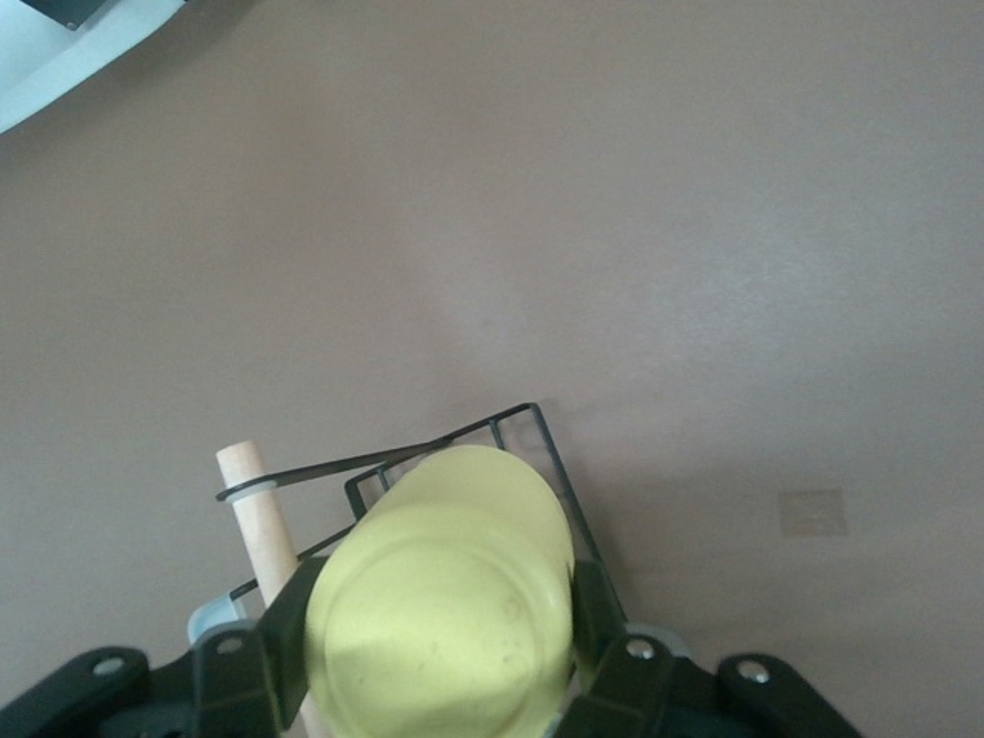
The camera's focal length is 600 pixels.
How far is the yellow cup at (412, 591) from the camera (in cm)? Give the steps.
Physical size ≈ 5.5 cm
Edge pixels: (312, 591), (569, 591)
Size in the image = 569 - 312 = 257 px
Depth = focal length * physical size / size in the image = 600 * 5.5 / 257 = 12.8 cm
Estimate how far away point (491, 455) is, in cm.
17.8
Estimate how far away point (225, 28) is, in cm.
41.5
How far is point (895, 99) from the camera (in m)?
0.29
